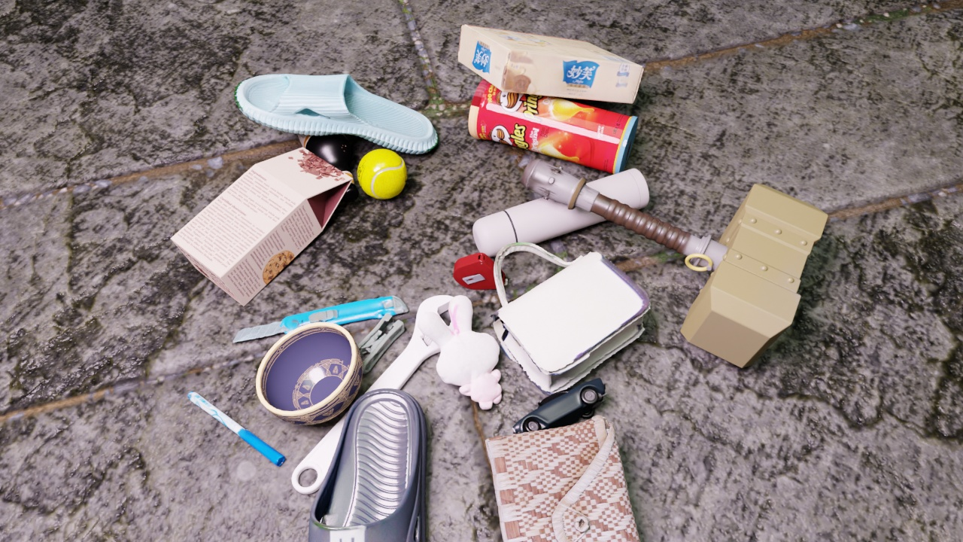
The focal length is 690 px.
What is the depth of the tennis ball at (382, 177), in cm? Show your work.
Endpoints: (382, 148), (382, 199)
True size ≈ 6.8 cm
Size in the image = 199 − 148 = 51 px
Distance from the camera = focal length × true size ÷ size in the image = 690 × 6.8 ÷ 51 = 92.0 cm
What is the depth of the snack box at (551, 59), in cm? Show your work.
Endpoints: (457, 53), (641, 78)
True size ≈ 25.4 cm
Size in the image = √((641 − 457)² + (78 − 53)²) = 186 px
Distance from the camera = focal length × true size ÷ size in the image = 690 × 25.4 ÷ 186 = 94.2 cm
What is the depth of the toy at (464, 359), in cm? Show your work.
Endpoints: (452, 297), (499, 402)
True size ≈ 12.6 cm
Size in the image = √((499 − 452)² + (402 − 297)²) = 115 px
Distance from the camera = focal length × true size ÷ size in the image = 690 × 12.6 ÷ 115 = 75.6 cm
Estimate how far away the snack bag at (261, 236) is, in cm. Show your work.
Endpoints: (205, 276), (328, 162)
True size ≈ 21.0 cm
Size in the image = √((328 − 205)² + (276 − 162)²) = 168 px
Distance from the camera = focal length × true size ÷ size in the image = 690 × 21.0 ÷ 168 = 86.2 cm
